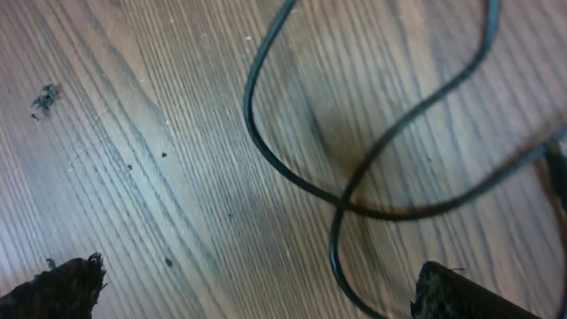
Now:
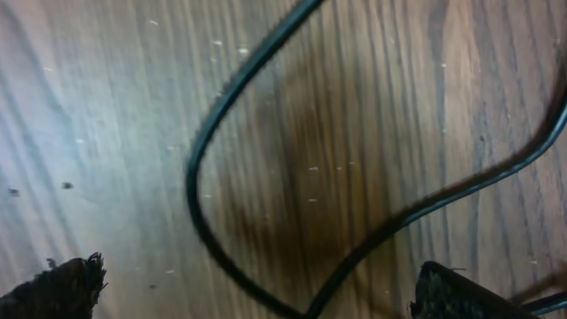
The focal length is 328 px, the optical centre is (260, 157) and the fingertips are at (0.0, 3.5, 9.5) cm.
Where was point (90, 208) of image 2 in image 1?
[180, 167]
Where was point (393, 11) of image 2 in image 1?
out of view
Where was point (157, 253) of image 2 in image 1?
[231, 190]
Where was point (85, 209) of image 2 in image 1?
[177, 169]
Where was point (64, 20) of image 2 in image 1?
[148, 47]
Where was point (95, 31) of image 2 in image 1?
[167, 49]
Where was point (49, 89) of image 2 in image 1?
[144, 93]
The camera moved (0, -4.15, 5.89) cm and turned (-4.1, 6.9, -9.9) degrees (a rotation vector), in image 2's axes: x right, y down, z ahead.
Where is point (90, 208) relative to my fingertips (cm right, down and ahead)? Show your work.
Same point in image 1: (180, 167)
Lens distortion: small
Without the rotation = (180, 167) rotated by (4.1, -6.9, 9.9) degrees = (138, 126)
Parallax in y = 126 - 208 = -82 px
Pixels from centre = 126 - 157 = -31 px
Depth = (focal length * move down - pixels from centre * move ahead) / parallax = (328 * (-4.15) - (-31) * 5.89) / (-82) = (-1361.2 - (-182.59)) / (-82) = -1178.61 / (-82) = 14.4 cm
Right of the camera = (x - centre x) * depth / focal length = (90 - 260) * 14.4 / 328 = -7.5 cm
Down from the camera = (y - centre y) * depth / focal length = (208 - 157) * 14.4 / 328 = 2.2 cm
From the fingertips = (right, down, depth) - fingertips = (-7.5, 2.2, 14.4) - (0.0, 3.5, 9.5) = (-7.5, -1.3, 4.9) cm
Would closing now pinch that exact spot? no
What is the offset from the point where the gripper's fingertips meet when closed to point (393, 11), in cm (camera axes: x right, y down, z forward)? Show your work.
Same point in image 1: out of view, so can't triangulate
Estimated depth ≈ 12.0 cm
Right of the camera = (x - centre x) * depth / focal length = (393 - 260) * 12.0 / 328 = 4.9 cm
Down from the camera = (y - centre y) * depth / focal length = (11 - 157) * 12.0 / 328 = -5.3 cm
From the fingertips = (right, down, depth) - fingertips = (4.9, -5.3, 12.0) - (0.0, 3.5, 9.5) = (4.9, -8.8, 2.5) cm
Would closing now pinch that exact spot? no
